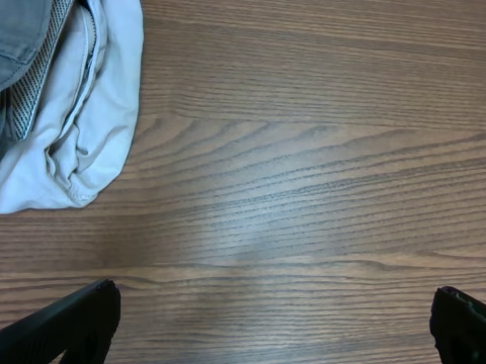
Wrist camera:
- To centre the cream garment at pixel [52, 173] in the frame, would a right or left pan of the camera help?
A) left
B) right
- A) left
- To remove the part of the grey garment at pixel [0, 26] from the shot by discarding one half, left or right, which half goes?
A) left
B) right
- A) left
